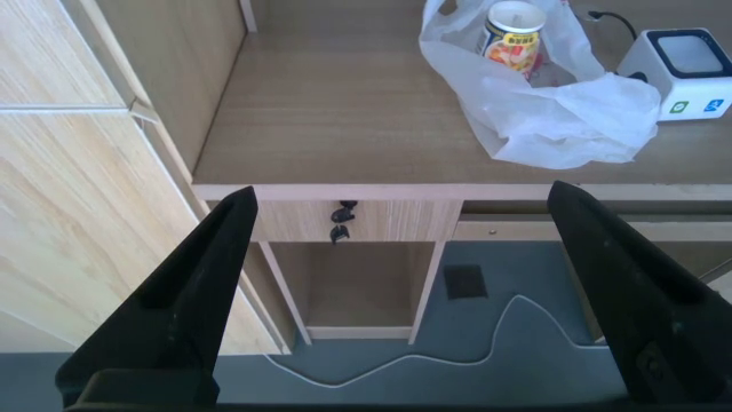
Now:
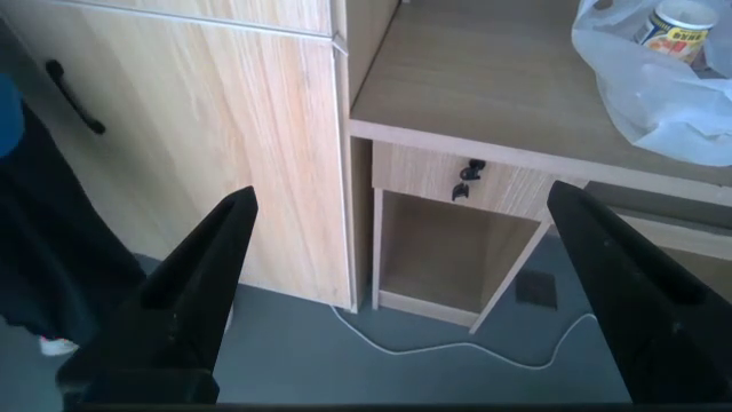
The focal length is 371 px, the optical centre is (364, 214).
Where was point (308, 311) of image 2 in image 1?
[239, 365]
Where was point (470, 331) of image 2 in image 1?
[409, 342]
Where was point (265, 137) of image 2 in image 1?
[105, 219]
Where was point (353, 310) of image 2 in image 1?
[286, 352]
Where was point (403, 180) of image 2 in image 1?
[279, 230]
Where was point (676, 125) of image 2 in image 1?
[525, 136]
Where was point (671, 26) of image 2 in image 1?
[505, 32]
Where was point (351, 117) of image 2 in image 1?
[194, 182]
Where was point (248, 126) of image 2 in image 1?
[78, 211]
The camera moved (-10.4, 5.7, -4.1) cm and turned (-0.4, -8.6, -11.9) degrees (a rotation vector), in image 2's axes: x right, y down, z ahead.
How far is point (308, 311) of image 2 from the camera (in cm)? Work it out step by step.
Same point in image 1: (239, 365)
Lens distortion: small
Without the rotation = (239, 365) rotated by (0.4, 8.6, 11.9) degrees = (272, 334)
Shift in x = 272 - 308 = -36 px
Pixels from centre = 272 - 364 = -92 px
Depth = (focal length * move right - pixels from centre * move ahead) / shift = (371 * (-10.4) - (-92) * (-4.1)) / (-36) = (-3858.4 - 377.2) / (-36) = -4235.6 / (-36) = 117.7 cm
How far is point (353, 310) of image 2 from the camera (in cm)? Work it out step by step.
Same point in image 1: (286, 352)
Lens distortion: small
Without the rotation = (286, 352) rotated by (0.4, 8.6, 11.9) degrees = (317, 333)
Shift in x = 317 - 353 = -36 px
Pixels from centre = 317 - 364 = -47 px
Depth = (focal length * move right - pixels from centre * move ahead) / shift = (371 * (-10.4) - (-47) * (-4.1)) / (-36) = (-3858.4 - 192.7) / (-36) = -4051.1 / (-36) = 112.5 cm
